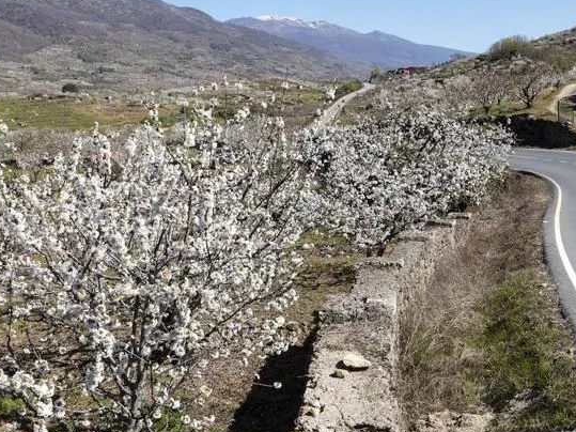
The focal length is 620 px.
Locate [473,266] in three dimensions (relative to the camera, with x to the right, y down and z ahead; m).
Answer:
(3.97, 1.09, 12.87)

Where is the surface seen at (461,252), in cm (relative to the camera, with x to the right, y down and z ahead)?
(399, 85, 1389)

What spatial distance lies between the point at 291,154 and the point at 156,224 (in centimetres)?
265

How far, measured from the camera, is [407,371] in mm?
7908

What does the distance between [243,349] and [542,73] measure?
185 ft

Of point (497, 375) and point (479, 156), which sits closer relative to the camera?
point (497, 375)

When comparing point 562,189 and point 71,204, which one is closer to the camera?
point 71,204

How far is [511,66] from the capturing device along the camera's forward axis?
6799 cm

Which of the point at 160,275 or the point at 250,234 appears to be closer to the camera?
the point at 160,275

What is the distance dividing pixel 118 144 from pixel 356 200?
10.1 metres

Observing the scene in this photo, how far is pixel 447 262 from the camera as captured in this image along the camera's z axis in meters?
12.6

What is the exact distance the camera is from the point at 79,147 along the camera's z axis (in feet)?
25.1

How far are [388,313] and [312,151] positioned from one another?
126 inches

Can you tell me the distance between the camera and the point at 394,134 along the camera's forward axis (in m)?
19.2

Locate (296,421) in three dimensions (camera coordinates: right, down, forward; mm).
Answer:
(84, 1844, 5574)

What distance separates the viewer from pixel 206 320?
7.61m

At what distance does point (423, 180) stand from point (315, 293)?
5204mm

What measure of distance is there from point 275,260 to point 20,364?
375cm

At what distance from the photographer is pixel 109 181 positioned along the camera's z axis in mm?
7856

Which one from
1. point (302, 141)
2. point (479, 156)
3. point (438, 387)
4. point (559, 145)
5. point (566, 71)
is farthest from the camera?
point (566, 71)

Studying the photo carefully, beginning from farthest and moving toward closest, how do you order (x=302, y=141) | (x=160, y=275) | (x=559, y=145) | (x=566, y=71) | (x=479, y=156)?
1. (x=566, y=71)
2. (x=559, y=145)
3. (x=479, y=156)
4. (x=302, y=141)
5. (x=160, y=275)

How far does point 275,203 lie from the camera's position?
9.01 meters

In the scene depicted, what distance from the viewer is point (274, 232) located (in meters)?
8.11
